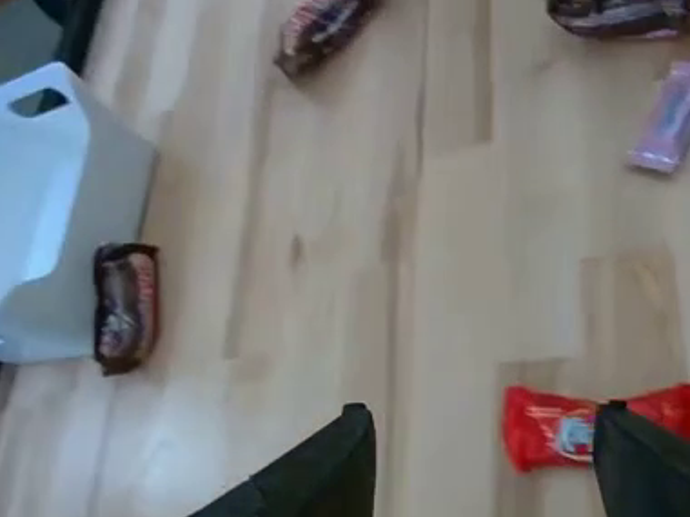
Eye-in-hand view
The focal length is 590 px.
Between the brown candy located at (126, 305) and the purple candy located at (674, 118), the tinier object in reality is the purple candy.
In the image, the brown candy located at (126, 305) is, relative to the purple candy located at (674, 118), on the left.
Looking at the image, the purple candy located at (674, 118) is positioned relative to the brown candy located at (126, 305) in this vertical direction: up.
